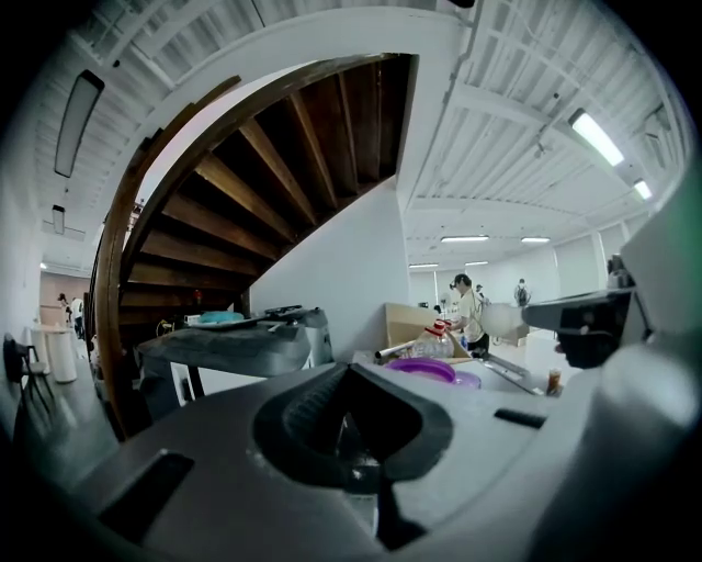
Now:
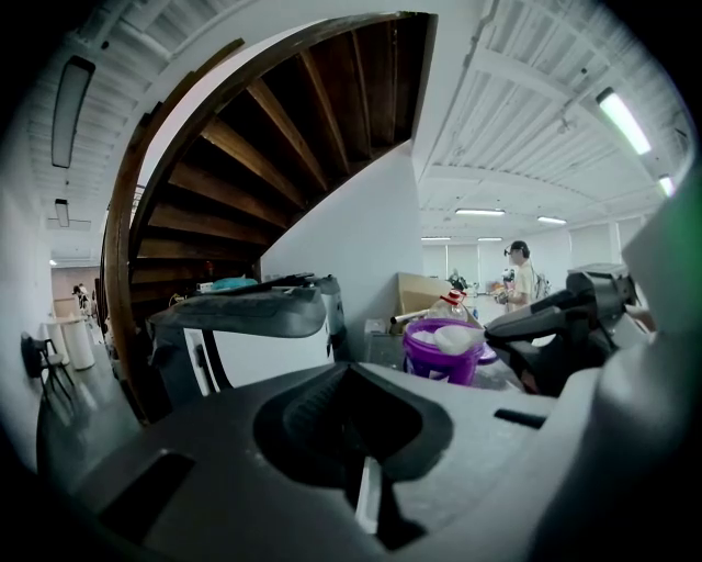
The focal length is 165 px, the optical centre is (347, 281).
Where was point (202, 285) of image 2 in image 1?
[190, 318]
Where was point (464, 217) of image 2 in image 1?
[450, 245]
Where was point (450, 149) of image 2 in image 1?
[433, 182]
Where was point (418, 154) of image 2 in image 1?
[402, 188]
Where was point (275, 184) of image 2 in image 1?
[265, 219]
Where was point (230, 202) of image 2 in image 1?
[221, 235]
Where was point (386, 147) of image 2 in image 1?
[372, 183]
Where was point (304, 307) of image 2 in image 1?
[286, 347]
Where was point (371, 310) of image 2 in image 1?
[359, 341]
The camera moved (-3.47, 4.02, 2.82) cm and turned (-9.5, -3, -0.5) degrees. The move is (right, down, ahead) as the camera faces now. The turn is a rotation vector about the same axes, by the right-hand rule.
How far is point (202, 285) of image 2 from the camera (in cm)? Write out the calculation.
In image 1: (190, 318)
Lens distortion: too large to triangulate
Depth ≈ 59.3 cm
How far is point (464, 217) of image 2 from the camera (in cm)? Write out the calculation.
In image 1: (450, 245)
Lens distortion: too large to triangulate
Depth ≈ 359.7 cm
